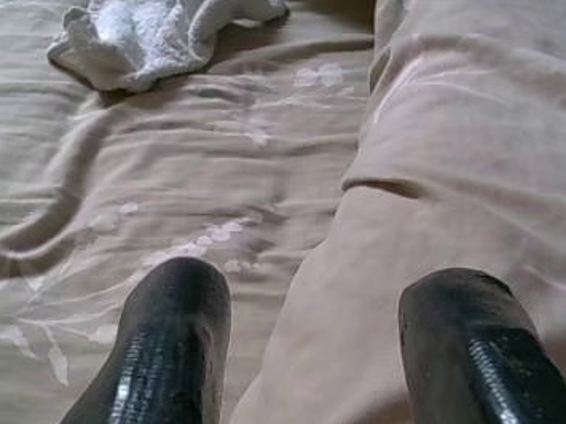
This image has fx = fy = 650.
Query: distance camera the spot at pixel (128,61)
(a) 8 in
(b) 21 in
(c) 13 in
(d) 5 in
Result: b
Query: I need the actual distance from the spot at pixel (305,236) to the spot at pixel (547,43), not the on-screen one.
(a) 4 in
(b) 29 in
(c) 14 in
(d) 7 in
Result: d
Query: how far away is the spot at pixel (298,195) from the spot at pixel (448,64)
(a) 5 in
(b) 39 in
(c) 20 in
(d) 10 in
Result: a
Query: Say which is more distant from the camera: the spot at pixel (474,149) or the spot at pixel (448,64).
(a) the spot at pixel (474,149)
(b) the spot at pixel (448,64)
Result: b
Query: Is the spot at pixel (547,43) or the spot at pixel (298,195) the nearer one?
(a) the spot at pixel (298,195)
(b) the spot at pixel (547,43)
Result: b
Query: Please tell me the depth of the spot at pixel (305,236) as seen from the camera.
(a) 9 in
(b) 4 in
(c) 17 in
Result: c
